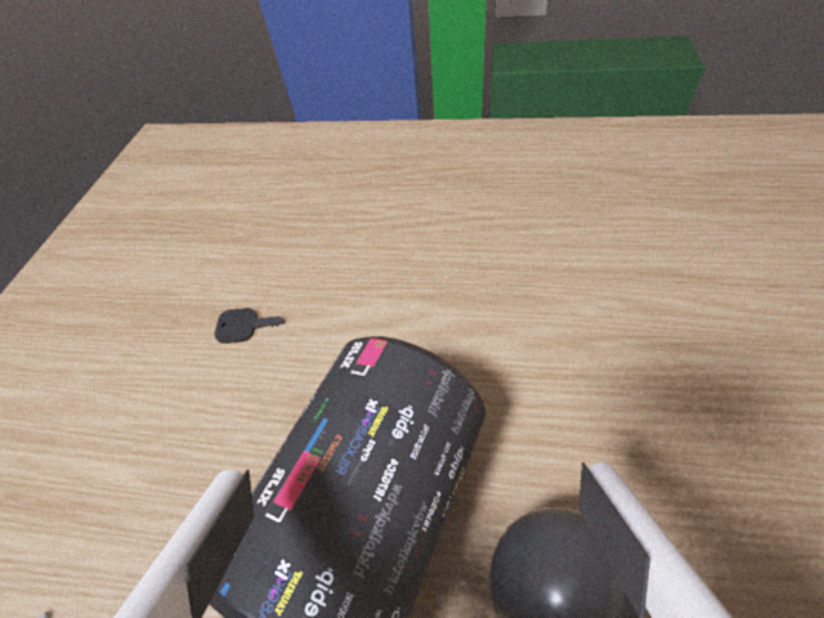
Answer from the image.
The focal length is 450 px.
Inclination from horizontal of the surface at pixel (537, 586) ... 29°
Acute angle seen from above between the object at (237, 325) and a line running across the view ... 2°
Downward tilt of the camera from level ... 53°
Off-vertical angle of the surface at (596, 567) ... 74°
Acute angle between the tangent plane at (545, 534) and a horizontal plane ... 36°
